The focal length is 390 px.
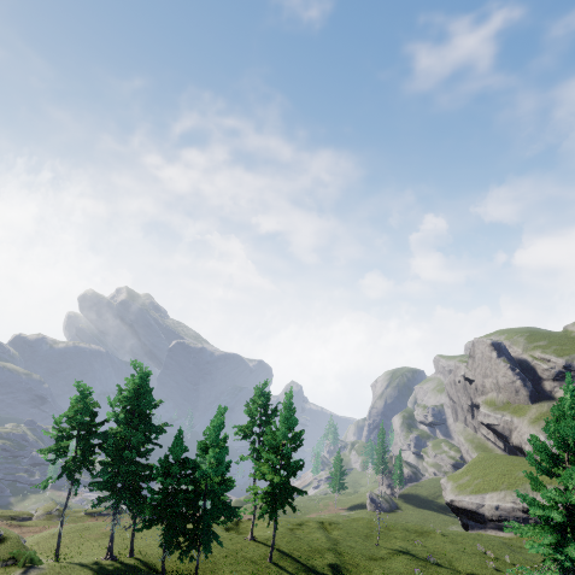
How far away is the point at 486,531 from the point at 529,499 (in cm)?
3548

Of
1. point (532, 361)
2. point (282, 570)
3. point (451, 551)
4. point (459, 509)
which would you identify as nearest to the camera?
point (282, 570)

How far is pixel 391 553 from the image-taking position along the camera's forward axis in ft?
110

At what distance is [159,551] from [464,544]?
2960 centimetres

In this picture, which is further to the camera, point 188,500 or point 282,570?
point 282,570

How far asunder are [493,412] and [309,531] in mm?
48806

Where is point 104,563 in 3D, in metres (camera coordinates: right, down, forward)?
(-12.39, 18.73, 23.28)

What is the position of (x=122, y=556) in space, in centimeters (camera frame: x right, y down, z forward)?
(-1209, 1973, 2534)

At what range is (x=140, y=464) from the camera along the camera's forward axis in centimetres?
2631

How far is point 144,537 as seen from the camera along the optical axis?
99.5 ft

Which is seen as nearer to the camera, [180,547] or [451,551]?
[180,547]

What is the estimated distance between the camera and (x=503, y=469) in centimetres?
5258

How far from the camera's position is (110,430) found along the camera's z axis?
25476 millimetres

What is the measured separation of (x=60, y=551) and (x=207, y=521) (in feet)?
49.8

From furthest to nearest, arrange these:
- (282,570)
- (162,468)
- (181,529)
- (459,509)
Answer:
(459,509)
(282,570)
(162,468)
(181,529)

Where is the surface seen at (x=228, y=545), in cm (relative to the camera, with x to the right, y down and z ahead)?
(-503, 2166, 2985)

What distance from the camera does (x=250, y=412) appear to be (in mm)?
33275

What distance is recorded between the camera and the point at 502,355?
73.6m

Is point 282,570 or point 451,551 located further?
point 451,551

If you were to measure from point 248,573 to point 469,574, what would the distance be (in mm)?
19095

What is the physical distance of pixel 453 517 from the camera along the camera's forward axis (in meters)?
69.1

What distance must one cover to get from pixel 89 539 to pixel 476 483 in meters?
48.1

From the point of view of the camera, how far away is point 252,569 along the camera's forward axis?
87.6 feet
